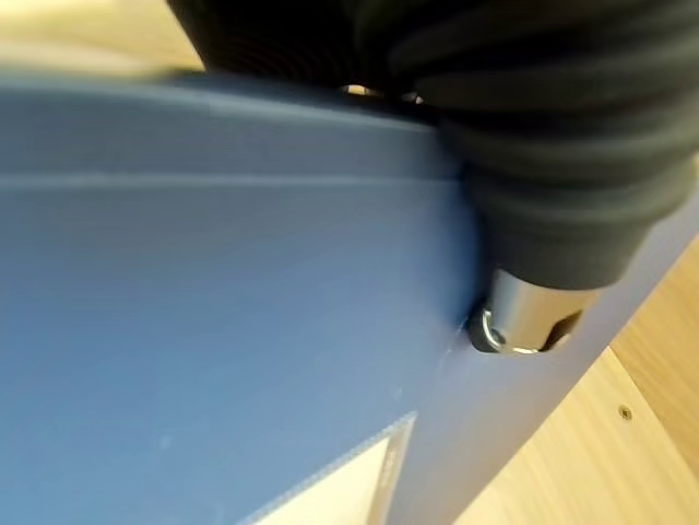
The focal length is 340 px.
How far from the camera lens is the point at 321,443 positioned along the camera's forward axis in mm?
98

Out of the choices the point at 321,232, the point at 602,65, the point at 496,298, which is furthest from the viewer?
the point at 496,298

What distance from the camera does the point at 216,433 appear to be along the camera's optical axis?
0.08 metres

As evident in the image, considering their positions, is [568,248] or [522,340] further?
[522,340]

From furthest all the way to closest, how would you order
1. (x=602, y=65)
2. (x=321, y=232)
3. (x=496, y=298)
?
(x=496, y=298) > (x=321, y=232) > (x=602, y=65)

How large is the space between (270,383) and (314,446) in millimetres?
32

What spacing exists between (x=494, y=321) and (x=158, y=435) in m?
0.08

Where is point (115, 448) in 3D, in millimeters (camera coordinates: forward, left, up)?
(67, 47, -33)

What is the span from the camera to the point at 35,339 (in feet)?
0.17

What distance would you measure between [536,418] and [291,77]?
0.19 metres

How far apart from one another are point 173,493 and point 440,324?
78 mm

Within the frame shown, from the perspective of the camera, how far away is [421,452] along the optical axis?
0.426ft

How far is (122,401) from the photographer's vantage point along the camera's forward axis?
0.208 ft

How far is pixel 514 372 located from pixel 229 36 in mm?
136

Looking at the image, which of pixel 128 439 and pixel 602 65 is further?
pixel 128 439

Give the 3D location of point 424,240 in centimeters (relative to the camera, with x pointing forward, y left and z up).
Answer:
(7.6, -1.5, 0.9)

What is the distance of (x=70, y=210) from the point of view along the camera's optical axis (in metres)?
0.05

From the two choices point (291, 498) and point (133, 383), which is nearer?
point (133, 383)

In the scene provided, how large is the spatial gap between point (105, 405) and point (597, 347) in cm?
19.6

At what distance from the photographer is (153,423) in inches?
2.70

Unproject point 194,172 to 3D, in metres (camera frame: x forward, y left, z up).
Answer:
(0.051, 0.024, 0.016)

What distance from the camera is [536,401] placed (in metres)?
0.16

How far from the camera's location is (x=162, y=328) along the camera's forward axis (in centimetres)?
6.0
